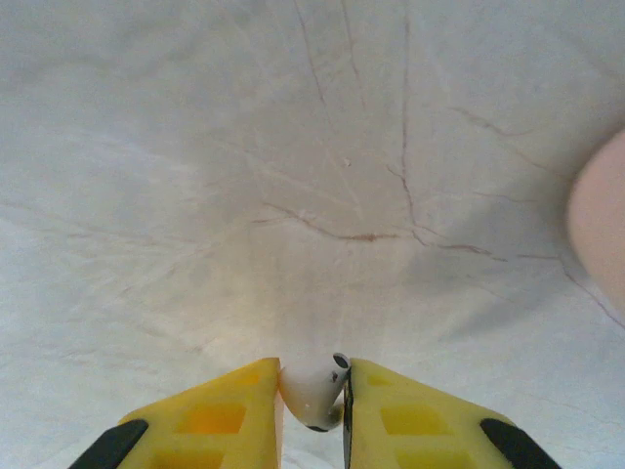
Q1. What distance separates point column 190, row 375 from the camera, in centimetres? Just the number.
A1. 11.1

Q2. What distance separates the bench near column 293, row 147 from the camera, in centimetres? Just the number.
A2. 7.1

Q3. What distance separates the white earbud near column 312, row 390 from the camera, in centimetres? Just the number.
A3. 8.7

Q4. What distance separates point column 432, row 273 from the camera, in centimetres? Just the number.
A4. 9.0

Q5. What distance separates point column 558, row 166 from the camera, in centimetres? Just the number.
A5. 7.5

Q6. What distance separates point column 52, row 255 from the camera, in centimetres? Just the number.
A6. 8.4

